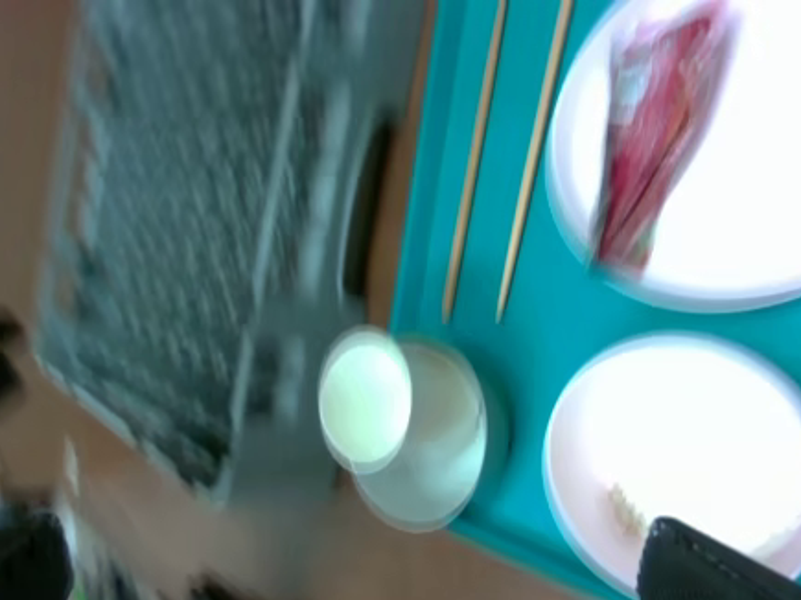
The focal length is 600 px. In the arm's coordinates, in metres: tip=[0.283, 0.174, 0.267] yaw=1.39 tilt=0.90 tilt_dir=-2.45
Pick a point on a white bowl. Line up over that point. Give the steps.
White bowl: pixel (685, 426)
Going straight down, the gripper lands at: (738, 444)
Error right in the image ≈ -0.023 m
Error up in the image ≈ 0.008 m
Image right, in the arm's axes = (cos(yaw), sin(yaw)) = (cos(1.39), sin(1.39)) = (0.180, 0.984)
Image up, in the arm's axes = (-sin(yaw), cos(yaw)) = (-0.984, 0.180)
Move = error right × image right + error up × image up = -0.023 × (0.180, 0.984) + 0.008 × (-0.984, 0.180) = (-0.012, -0.021) m
New position = tip + move = (0.283, 0.174) + (-0.012, -0.021) = (0.271, 0.153) m
Distance to move = √((-0.012)² + (-0.021)²) = 0.024 m
Lined up already (within 0.02 m)? 0.024 ≥ 0.02, so no
